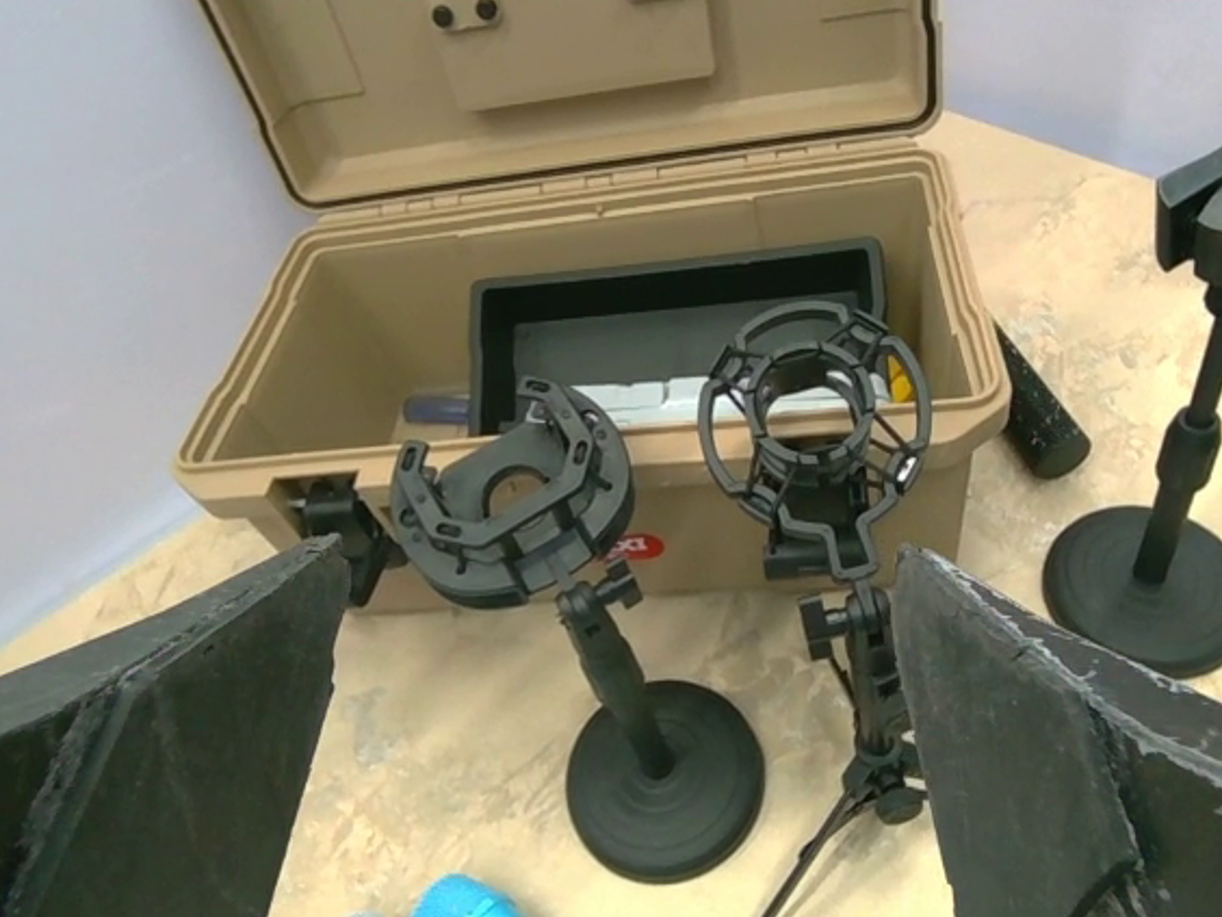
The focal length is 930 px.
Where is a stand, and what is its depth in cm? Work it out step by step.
Location: (666, 764)
Edges: (486, 445), (712, 865)
Span in the image = √((712 - 486)² + (865 - 445)²) = 477 px
Actual span ≈ 24.3 cm
Distance = focal length × actual span / span in the image = 930 × 24.3 / 477 = 47.4 cm
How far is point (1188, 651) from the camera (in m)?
0.498
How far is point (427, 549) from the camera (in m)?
0.393
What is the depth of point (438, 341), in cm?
70.4
